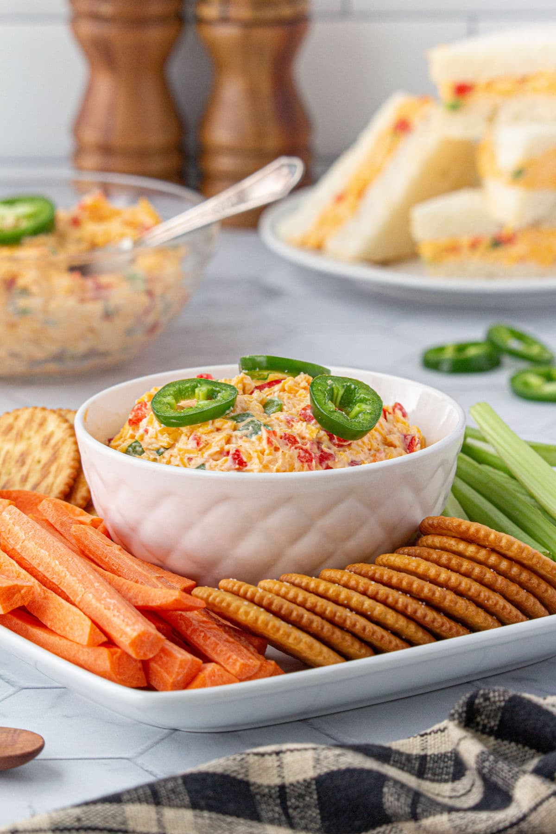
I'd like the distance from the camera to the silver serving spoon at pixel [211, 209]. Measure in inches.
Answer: 28.7 inches
